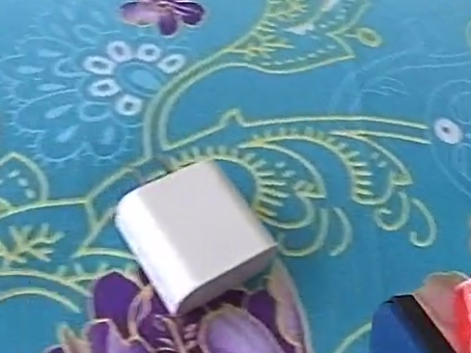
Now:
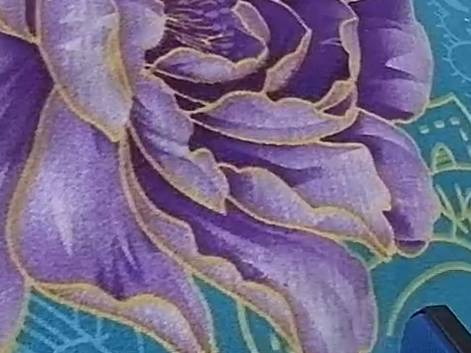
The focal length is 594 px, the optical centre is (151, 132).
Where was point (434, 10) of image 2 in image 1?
[5, 85]
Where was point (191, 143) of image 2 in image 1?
out of view
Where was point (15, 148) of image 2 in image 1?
out of view
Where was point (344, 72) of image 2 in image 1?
out of view
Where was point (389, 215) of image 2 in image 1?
out of view
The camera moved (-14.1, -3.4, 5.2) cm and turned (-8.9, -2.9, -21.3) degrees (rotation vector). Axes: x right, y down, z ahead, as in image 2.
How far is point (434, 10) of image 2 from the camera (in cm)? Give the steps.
Same point in image 1: (5, 85)
Lens distortion: too large to triangulate
Depth by eye ≈ 20.5 cm
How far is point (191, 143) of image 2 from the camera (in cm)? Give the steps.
Same point in image 1: out of view, so can't triangulate
Depth by eye ≈ 15.3 cm
